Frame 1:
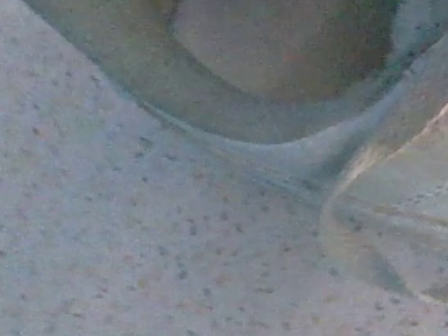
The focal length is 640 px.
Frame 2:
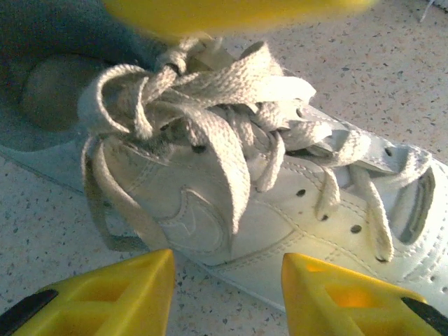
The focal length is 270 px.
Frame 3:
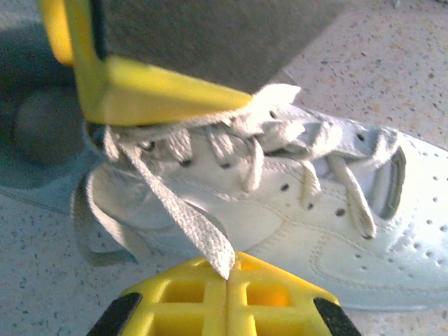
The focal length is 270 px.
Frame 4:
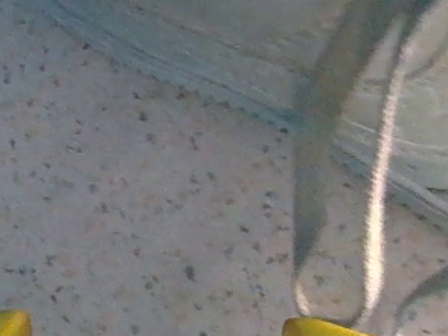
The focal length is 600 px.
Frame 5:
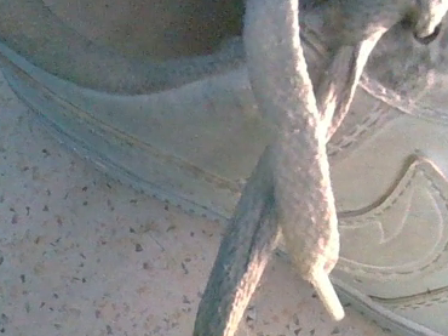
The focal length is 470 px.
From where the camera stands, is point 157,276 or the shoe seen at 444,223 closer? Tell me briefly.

The shoe seen at 444,223 sits closer.

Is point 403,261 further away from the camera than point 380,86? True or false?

True.

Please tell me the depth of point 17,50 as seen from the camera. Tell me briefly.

Depth: 3.6 in.

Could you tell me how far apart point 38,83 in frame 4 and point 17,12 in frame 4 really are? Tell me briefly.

Roughly 1.0 in in a straight line.

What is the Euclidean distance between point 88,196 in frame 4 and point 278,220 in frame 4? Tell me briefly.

The distance is about 2.3 in.

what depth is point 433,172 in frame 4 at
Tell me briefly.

I'd estimate 5.3 in.

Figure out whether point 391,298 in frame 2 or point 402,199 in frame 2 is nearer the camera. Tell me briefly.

Point 391,298 in frame 2 is closest.

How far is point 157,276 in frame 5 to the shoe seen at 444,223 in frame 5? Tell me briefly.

roughly 3.9 in

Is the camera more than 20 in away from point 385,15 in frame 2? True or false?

False.

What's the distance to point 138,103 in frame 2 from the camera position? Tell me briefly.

I'd estimate 2.6 in.

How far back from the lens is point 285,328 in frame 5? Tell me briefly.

About 6.2 in from the camera.

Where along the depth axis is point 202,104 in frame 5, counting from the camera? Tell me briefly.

Maybe 3.5 in.

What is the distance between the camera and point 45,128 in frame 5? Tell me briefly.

Approximately 7.1 in.

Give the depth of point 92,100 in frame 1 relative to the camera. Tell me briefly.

Around 10.3 in.

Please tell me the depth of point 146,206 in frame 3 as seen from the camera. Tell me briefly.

I'd estimate 3.7 in.

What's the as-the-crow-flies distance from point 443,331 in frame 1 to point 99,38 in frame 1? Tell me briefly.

Around 5.3 in.

